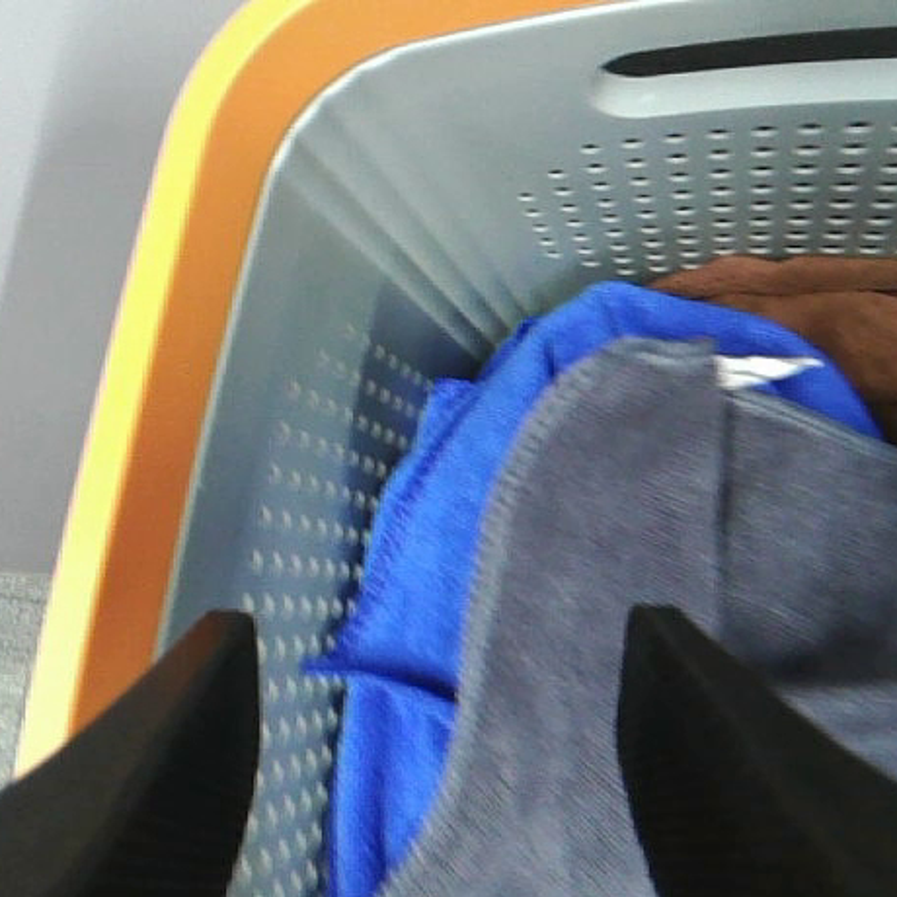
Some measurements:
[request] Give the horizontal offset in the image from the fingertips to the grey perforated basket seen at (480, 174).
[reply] 0.5 inches to the right
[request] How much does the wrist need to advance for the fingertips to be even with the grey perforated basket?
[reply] about 5.6 inches
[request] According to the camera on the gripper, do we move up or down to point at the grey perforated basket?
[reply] up
